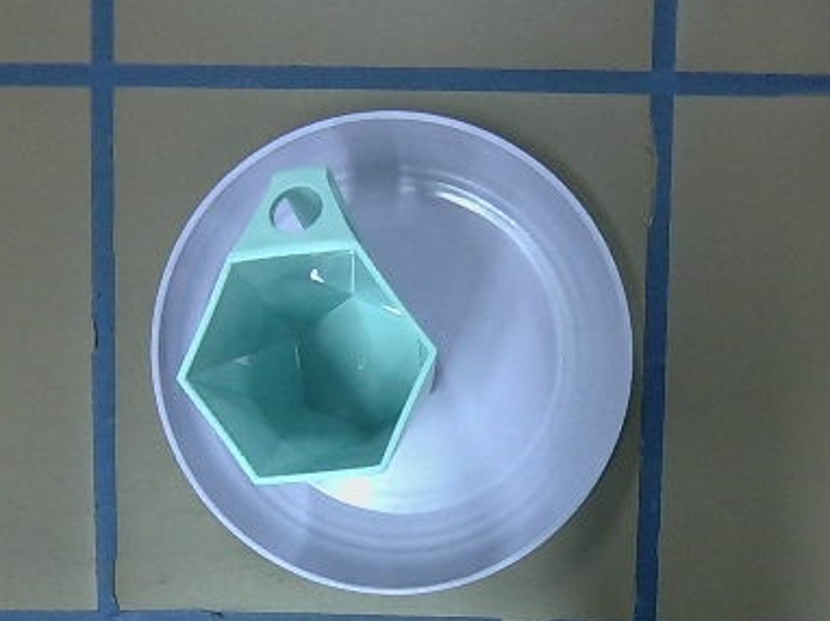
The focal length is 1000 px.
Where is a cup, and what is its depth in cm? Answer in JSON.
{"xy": [305, 361], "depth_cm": 44.2}
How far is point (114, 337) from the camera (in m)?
0.447
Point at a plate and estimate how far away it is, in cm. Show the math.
Location: (526, 391)
Opposite edges: (391, 111), (391, 593)
Size in pixels = 593 - 111 = 482 px
Actual size ≈ 20.4 cm
Depth = focal length · actual size / size in pixels = 1000 · 20.4 / 482 = 42.3 cm
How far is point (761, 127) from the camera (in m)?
0.432
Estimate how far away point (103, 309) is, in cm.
44.6
